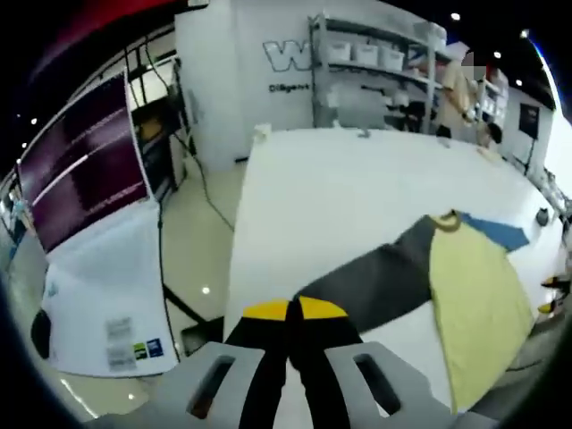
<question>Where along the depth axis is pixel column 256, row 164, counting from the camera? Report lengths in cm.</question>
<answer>About 57.0 cm</answer>
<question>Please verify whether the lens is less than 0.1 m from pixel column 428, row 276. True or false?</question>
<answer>False</answer>
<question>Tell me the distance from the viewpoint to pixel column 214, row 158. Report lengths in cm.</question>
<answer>About 243.8 cm</answer>
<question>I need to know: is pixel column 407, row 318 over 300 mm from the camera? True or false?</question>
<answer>False</answer>
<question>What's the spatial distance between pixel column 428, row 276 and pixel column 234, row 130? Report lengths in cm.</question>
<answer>About 254.5 cm</answer>
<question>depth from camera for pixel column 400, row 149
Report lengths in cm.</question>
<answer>About 53.4 cm</answer>
